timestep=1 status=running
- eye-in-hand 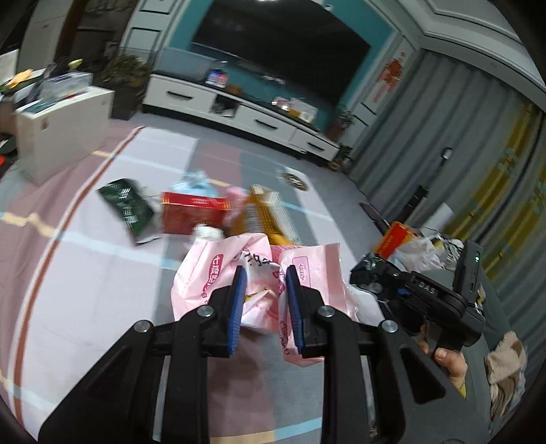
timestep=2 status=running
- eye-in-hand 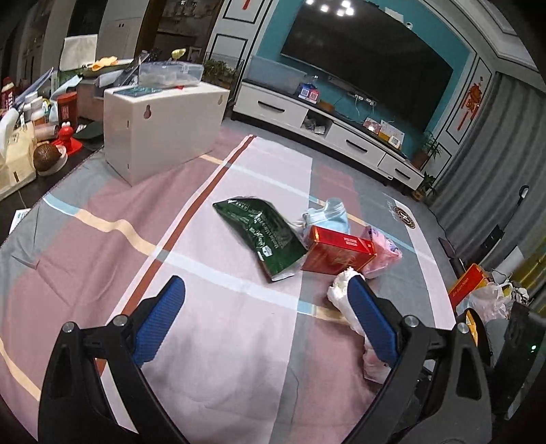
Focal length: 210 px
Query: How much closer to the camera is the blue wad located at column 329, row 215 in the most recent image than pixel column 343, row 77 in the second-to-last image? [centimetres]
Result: 154 cm.
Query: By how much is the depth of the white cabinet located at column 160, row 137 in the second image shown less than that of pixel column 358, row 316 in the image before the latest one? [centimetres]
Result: 8 cm.
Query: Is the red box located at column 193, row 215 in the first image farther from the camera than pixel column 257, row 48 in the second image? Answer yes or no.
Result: No.
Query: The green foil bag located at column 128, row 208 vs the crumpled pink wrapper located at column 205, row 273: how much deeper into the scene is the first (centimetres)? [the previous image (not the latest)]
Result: 9 cm.
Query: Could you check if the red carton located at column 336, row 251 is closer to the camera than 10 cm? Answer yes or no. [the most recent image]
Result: No.
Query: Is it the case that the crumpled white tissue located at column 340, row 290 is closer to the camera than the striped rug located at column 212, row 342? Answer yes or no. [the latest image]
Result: No.
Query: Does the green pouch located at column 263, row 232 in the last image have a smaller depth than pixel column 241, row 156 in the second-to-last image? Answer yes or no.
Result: Yes.
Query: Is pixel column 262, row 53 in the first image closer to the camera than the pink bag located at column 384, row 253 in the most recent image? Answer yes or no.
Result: No.
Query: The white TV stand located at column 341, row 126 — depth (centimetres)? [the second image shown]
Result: 163 cm.
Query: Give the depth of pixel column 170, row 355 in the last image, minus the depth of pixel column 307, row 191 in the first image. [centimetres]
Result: -45 cm.
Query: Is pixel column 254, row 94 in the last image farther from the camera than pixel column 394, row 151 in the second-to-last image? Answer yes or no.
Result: No.
